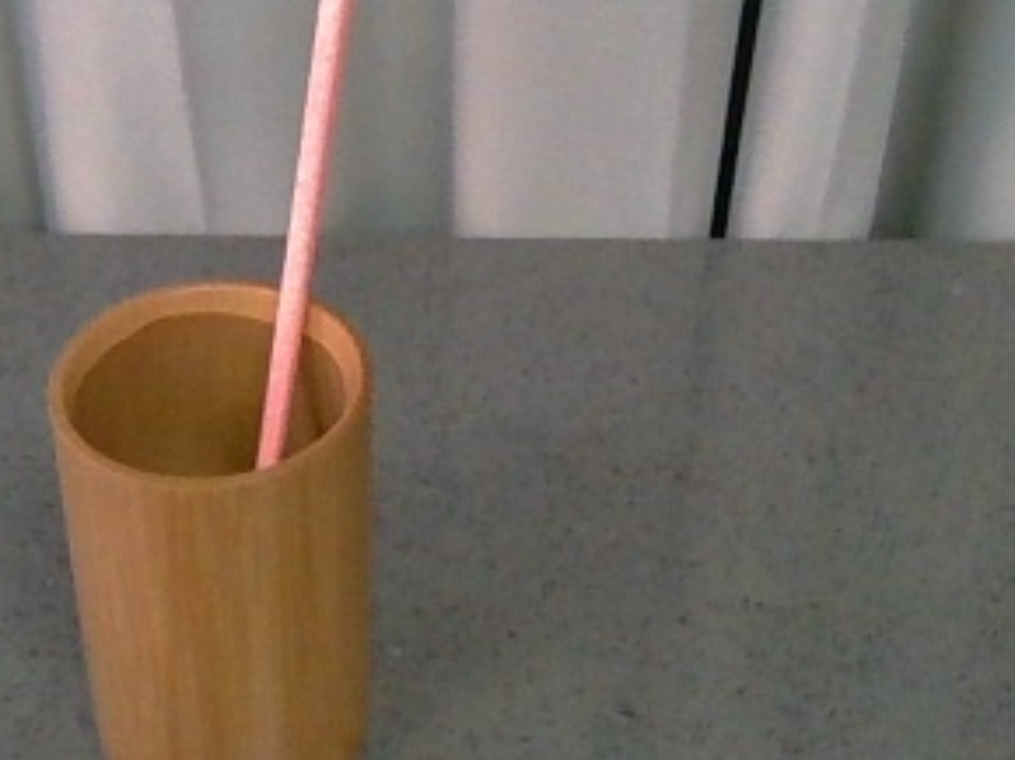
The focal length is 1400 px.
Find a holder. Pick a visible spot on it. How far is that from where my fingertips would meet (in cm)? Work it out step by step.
Where the fingertips would meet: at (458, 499), depth ~ 10.0 cm
Holder: at (215, 562), depth ~ 32.9 cm
Ahead = object depth - fingertip depth = 32.9 - 10.0 = 22.9 cm
Right of the fingertips ~ -3.9 cm
Down from the fingertips ~ 6.6 cm
Total distance = sqrt(ahead**2 + right**2 + down**2) = sqrt(22.9**2 + (-3.9)**2 + 6.6**2) = 24.1 cm
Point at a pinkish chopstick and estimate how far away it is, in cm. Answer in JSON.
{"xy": [306, 208], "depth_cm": 36.7}
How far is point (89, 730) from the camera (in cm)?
41.2
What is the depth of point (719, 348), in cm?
57.8
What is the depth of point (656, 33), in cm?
59.4
